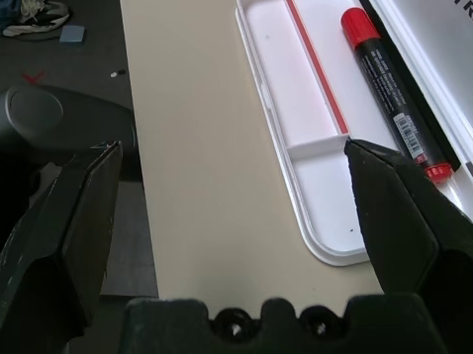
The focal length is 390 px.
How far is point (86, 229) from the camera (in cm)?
9.0
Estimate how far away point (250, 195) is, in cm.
21.7
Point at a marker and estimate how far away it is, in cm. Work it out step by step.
Pixel: (411, 132)
Edge pixels: (379, 104), (406, 90)
Apparent size = sqrt((406 - 379)^2 + (104 - 90)^2) = 30 px
Physical size ≈ 1.6 cm
Distance from the camera = focal length * physical size / apparent size = 390 * 1.6 / 30 = 20.8 cm
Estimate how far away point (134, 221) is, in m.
1.006
